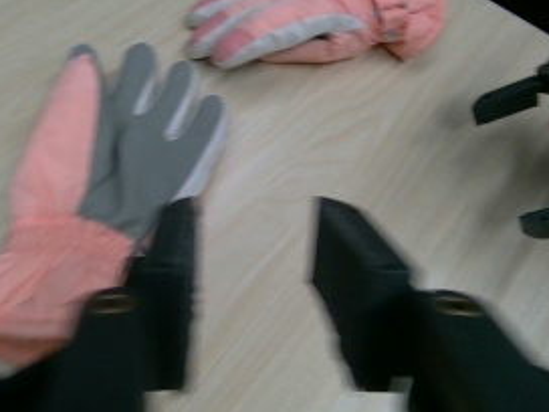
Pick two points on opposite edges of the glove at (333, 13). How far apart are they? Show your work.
Actual span: about 20.3 cm
Edge pixels: (188, 21), (444, 7)
Span in the image = sqrt((444 - 188)^2 + (21 - 7)^2) = 256 px
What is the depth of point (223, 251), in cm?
27.0
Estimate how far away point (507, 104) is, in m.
0.301
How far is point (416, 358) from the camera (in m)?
0.069
